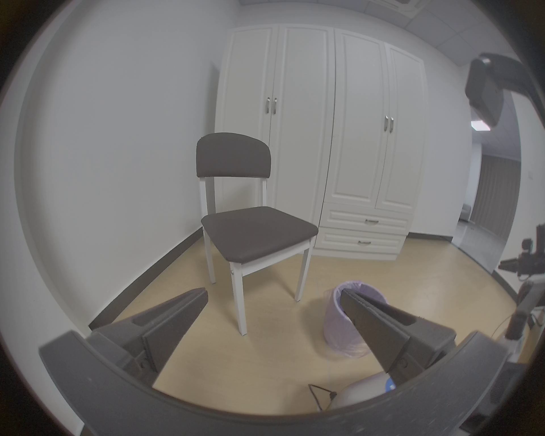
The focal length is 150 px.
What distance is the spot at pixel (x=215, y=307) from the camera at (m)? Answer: around 0.645 metres
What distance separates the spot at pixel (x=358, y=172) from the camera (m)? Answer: around 0.876 metres
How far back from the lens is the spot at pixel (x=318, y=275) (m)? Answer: around 0.923 metres
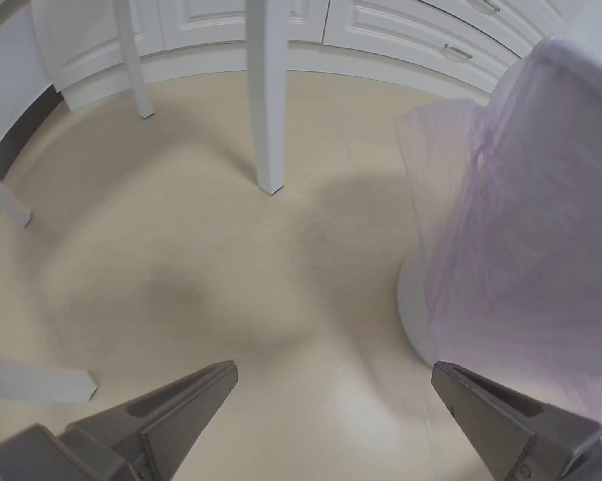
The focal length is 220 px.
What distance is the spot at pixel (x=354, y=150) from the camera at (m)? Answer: around 0.352 metres
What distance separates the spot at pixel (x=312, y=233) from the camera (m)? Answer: around 0.259 metres
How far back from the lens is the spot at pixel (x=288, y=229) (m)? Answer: around 0.260 metres
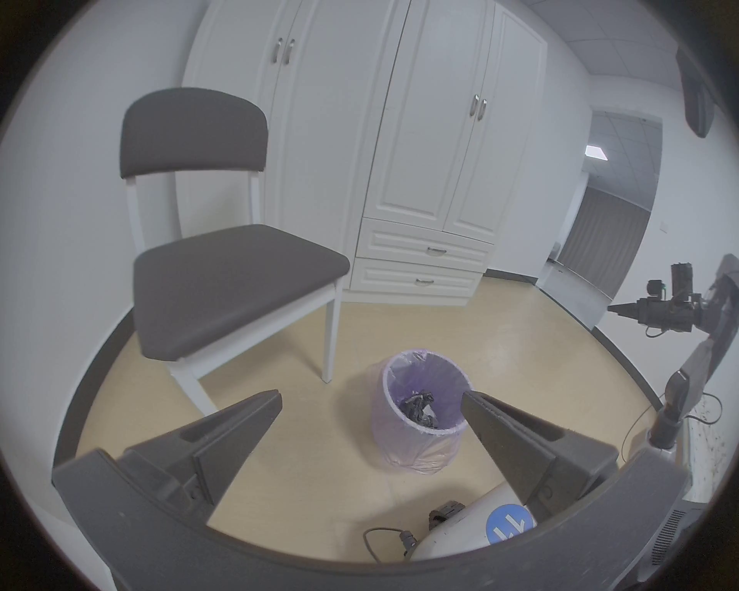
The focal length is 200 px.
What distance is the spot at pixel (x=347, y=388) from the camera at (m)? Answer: around 0.630 metres
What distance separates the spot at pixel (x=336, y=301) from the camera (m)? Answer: around 0.464 metres
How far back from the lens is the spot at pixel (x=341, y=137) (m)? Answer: around 0.608 metres
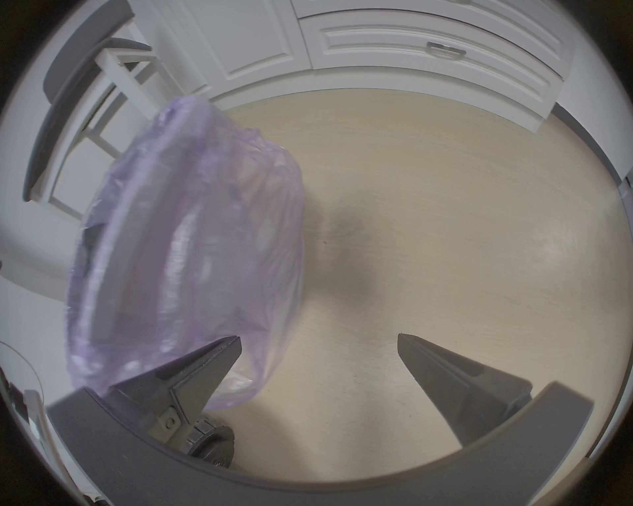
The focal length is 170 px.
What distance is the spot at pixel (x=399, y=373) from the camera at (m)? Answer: around 0.191 metres
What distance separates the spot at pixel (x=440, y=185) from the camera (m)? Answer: around 0.259 metres
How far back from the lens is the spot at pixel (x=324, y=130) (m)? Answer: around 0.373 metres
